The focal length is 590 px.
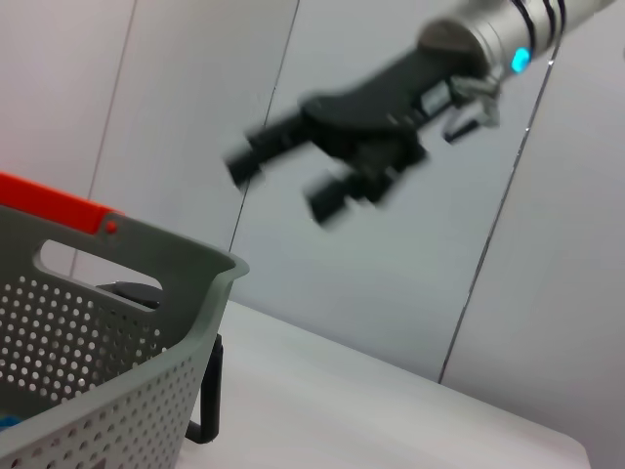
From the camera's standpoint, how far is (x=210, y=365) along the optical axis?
0.479 m

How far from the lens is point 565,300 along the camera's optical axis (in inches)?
33.70

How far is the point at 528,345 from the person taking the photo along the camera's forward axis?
2.866ft

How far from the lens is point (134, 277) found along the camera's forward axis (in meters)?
0.775

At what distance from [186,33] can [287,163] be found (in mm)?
292

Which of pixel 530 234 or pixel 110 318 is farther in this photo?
pixel 530 234

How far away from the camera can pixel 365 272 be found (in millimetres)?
936

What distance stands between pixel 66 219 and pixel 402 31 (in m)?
0.623

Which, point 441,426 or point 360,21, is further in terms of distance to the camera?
point 360,21

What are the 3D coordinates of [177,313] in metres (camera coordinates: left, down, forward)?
(0.094, 0.055, 0.434)

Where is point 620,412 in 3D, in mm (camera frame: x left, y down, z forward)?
(-442, 247, 844)

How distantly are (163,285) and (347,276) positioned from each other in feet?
1.759

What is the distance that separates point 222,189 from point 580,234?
0.537 meters

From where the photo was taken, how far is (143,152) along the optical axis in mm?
715

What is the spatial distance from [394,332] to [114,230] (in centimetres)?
57.8

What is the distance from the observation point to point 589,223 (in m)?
0.842

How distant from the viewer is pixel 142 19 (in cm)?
63.5

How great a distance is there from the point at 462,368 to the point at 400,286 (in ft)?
0.499

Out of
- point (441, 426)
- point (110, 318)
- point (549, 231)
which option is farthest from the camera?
point (549, 231)

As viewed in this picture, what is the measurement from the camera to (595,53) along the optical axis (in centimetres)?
82.9

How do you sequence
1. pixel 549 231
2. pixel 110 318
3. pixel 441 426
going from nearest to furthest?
pixel 110 318 < pixel 441 426 < pixel 549 231

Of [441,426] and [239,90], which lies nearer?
[441,426]

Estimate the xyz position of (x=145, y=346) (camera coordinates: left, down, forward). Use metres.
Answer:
(0.118, 0.081, 0.443)
